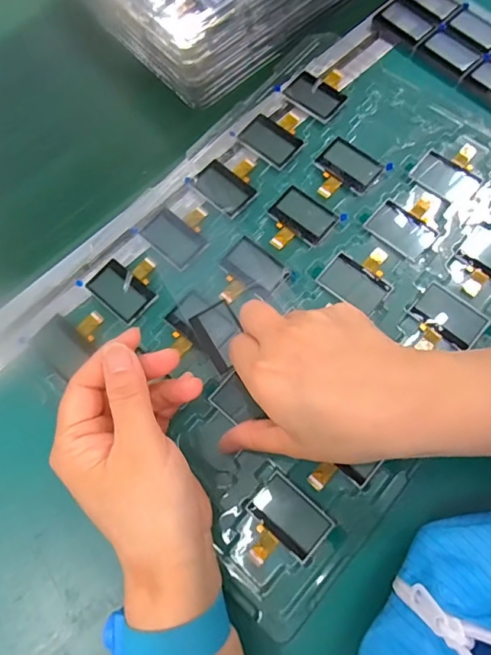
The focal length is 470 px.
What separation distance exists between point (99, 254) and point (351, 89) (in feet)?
0.793

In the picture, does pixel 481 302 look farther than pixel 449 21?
No

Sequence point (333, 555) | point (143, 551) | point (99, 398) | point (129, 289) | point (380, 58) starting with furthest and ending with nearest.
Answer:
1. point (380, 58)
2. point (129, 289)
3. point (333, 555)
4. point (99, 398)
5. point (143, 551)

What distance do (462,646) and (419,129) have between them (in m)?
0.337

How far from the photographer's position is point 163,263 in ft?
1.135

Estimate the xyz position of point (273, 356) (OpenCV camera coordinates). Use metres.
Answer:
(0.014, 0.015, 0.246)

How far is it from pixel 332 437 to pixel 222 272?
15.3 cm

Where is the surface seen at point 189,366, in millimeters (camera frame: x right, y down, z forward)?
(-38, 27, 321)

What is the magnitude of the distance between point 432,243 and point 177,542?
0.256 meters

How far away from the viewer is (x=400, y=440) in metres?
0.227

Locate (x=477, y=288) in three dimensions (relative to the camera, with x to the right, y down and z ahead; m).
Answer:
(0.159, -0.027, 0.322)

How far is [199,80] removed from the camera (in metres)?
0.374

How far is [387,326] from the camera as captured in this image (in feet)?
1.048

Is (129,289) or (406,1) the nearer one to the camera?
(129,289)

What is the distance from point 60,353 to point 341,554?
225mm

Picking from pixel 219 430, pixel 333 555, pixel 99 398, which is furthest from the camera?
pixel 219 430

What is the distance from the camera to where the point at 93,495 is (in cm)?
22.5

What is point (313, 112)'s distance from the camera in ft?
1.240

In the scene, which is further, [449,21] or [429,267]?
[449,21]

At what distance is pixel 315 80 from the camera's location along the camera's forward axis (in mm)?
386

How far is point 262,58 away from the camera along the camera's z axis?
1.266 ft

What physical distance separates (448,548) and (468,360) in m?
0.091

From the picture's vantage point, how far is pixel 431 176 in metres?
0.352
